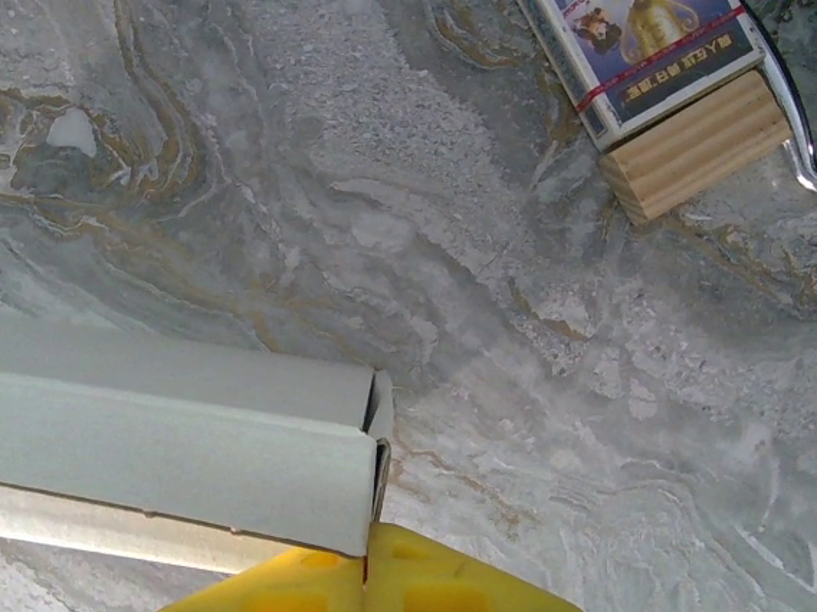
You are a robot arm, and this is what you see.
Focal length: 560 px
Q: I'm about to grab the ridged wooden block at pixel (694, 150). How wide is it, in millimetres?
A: That'd be about 29 millimetres.
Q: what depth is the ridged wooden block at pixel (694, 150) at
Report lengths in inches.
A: 8.0 inches from the camera.
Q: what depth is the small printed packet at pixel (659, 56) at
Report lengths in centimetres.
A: 19.9 centimetres or so.
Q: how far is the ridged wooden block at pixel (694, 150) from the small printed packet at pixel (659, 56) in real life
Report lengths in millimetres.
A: My estimate is 36 millimetres.
